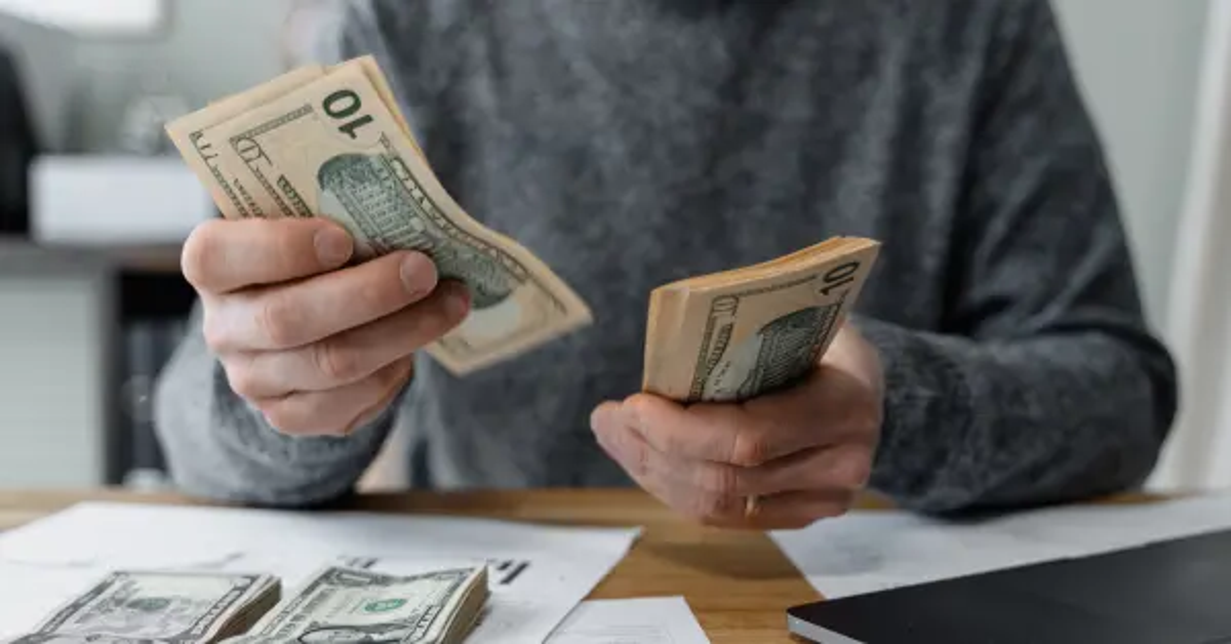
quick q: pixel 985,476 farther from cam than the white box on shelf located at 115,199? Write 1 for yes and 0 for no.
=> 0
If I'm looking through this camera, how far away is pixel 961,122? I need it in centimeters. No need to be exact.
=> approx. 166 centimeters
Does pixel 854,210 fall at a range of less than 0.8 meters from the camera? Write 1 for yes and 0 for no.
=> 0
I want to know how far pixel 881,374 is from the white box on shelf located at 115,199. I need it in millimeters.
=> approx. 1715 millimeters
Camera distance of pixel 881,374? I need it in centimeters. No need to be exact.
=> approx. 132 centimeters
